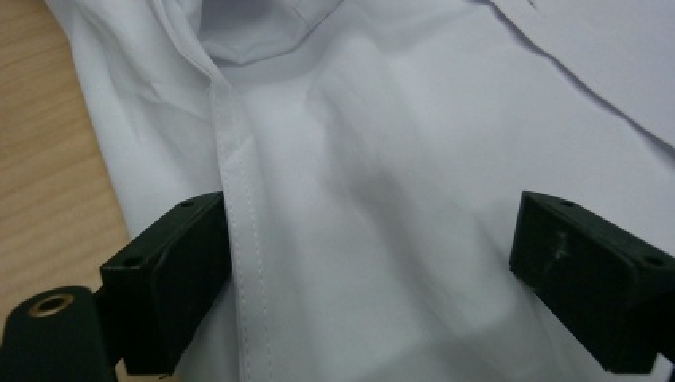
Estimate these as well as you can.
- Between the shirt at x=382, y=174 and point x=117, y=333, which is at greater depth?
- My answer is the shirt at x=382, y=174.
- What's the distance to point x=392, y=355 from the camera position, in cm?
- Estimated at 8.4 cm.
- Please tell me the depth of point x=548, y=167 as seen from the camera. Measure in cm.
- The depth is 11.2 cm.
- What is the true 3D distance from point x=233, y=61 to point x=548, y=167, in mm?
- Around 115 mm, point to point.
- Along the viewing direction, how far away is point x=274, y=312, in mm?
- Somewhere near 85 mm.
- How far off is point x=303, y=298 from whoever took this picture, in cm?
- Maybe 8.8 cm.
